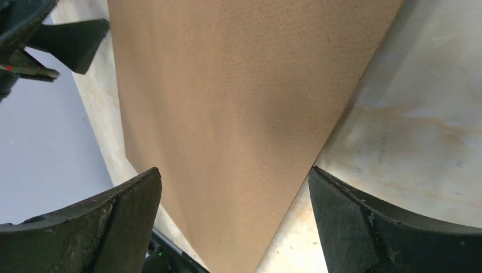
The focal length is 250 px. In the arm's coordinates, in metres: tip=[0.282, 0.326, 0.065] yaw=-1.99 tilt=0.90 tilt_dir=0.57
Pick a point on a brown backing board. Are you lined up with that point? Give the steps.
Brown backing board: at (240, 70)
Spot straight below the gripper: (279, 149)
Gap right in the picture ≈ -0.038 m
Gap up in the picture ≈ 0.051 m
Picture right, in the arm's axes = (cos(yaw), sin(yaw)) = (cos(-1.99), sin(-1.99)) = (-0.407, -0.913)
Picture up, in the arm's axes = (-sin(yaw), cos(yaw)) = (0.913, -0.407)
Move = gap right × picture right + gap up × picture up = -0.038 × (-0.407, -0.913) + 0.051 × (0.913, -0.407) = (0.062, 0.014) m
Target = tip + move = (0.282, 0.326) + (0.062, 0.014) = (0.344, 0.340) m
Length of the move = √(0.062² + 0.014²) = 0.064 m
Lined up (within 0.02 m)? 0.064 ≥ 0.02, so no
